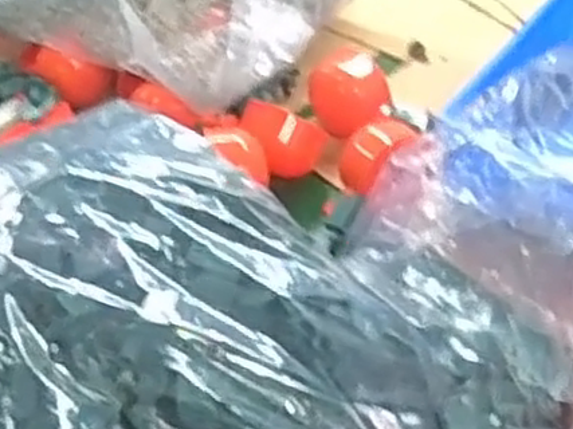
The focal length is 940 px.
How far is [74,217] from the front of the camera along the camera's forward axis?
1.580 feet

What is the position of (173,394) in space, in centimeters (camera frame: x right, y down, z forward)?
(-5.6, 8.8, 46.1)

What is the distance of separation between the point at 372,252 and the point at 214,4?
263 millimetres

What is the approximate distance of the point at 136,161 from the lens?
0.522 m

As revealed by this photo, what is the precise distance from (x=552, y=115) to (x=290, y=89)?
0.305 m

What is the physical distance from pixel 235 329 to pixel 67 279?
87 mm

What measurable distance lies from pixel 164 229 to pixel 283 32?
209 millimetres

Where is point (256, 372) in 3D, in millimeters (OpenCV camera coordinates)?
(-15, 77, 464)

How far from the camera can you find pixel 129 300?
0.461 meters

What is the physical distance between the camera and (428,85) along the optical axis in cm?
75.8

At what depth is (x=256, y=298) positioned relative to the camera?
490 mm

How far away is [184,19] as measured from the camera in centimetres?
70.2

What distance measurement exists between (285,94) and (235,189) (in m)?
0.248

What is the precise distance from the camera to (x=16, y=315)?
44.4 cm

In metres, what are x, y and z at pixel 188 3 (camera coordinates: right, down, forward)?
(-0.078, -0.167, 0.730)

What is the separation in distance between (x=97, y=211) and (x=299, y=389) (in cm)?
13.8

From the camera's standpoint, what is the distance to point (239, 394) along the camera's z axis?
459 millimetres

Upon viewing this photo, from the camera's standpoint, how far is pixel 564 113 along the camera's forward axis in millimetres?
483
